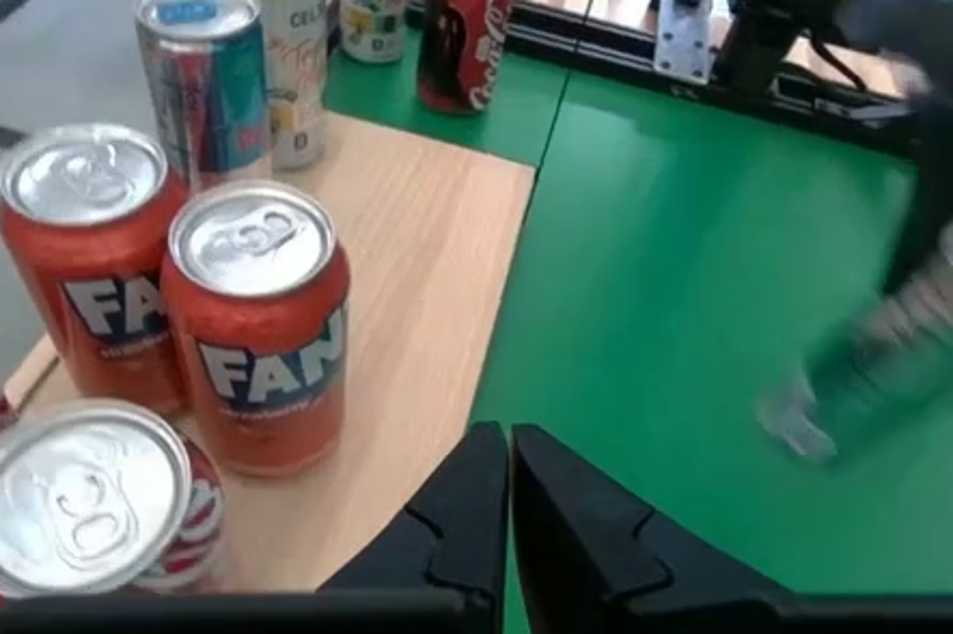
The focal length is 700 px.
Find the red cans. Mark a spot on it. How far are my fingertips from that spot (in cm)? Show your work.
Where the fingertips would meet: at (507, 453), depth ≈ 11.0 cm
Red cans: at (257, 322), depth ≈ 22.4 cm
Ahead = object depth - fingertip depth = 22.4 - 11.0 = 11.4 cm
Right of the fingertips ≈ -7.0 cm
Down from the fingertips ≈ -2.2 cm
Distance = √(ahead² + right² + down²) = √(11.4² + (-7.0)² + (-2.2)²) = 13.6 cm
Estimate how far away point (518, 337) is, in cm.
45.1
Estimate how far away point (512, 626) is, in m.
0.320
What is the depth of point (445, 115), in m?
0.576
